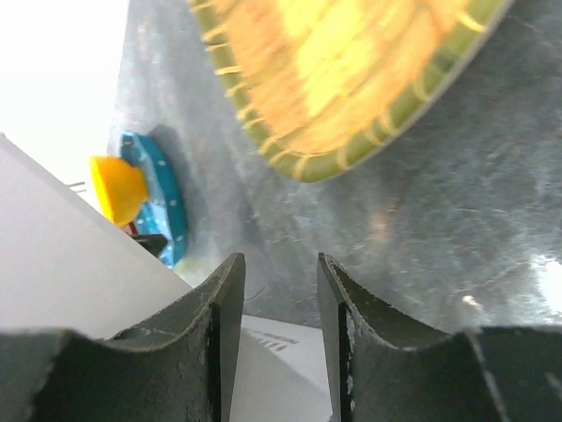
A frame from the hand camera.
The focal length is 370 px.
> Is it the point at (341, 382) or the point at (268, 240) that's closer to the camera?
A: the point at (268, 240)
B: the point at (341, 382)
B
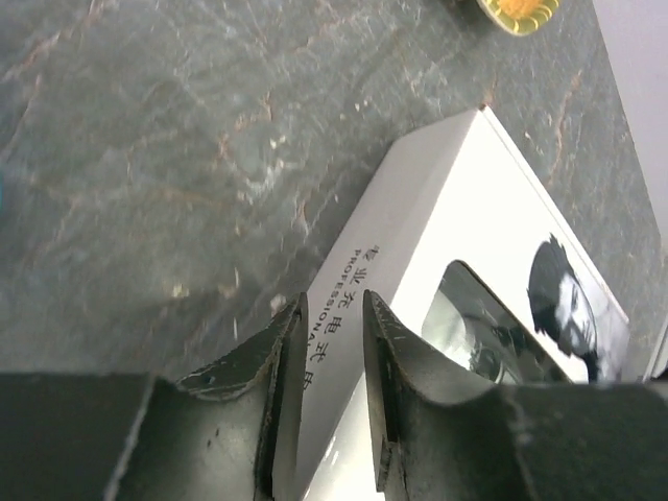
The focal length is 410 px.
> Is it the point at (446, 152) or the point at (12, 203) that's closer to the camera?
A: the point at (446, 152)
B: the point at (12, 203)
B
